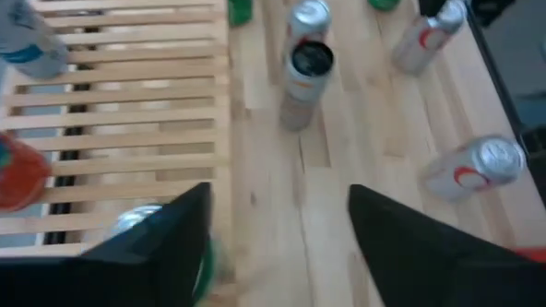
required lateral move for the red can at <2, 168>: left
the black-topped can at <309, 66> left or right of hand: right
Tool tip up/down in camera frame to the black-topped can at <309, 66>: up
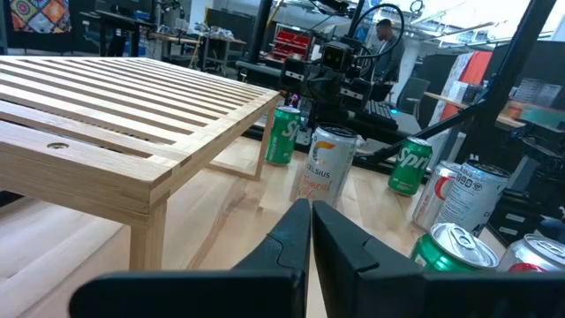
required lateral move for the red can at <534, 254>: right
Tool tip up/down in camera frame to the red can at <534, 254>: down
